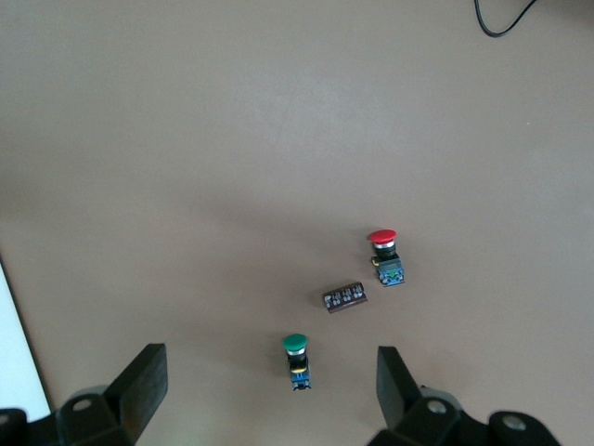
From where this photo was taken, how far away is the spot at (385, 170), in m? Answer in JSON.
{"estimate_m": 0.525}

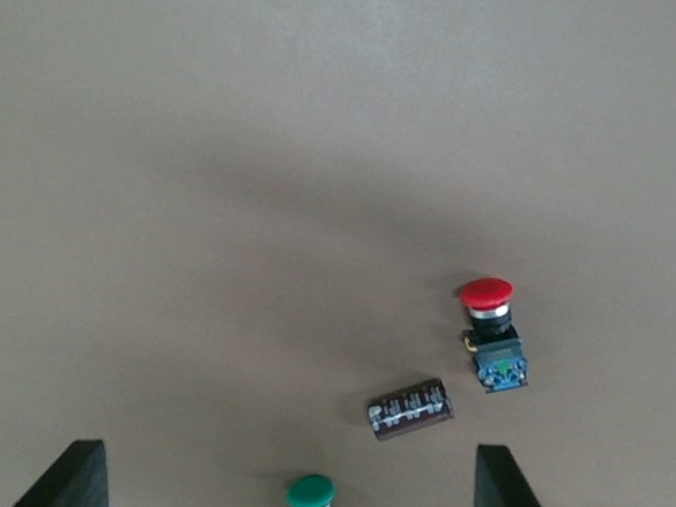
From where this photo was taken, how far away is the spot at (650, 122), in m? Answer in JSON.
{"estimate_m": 0.442}

